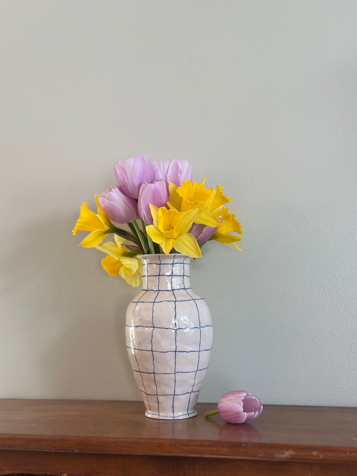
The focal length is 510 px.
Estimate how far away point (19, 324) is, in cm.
97.1
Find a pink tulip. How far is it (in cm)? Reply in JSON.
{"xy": [238, 407], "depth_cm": 74.8}
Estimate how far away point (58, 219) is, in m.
0.992
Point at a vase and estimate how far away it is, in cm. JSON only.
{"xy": [168, 338], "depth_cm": 76.4}
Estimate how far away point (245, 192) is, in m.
0.936
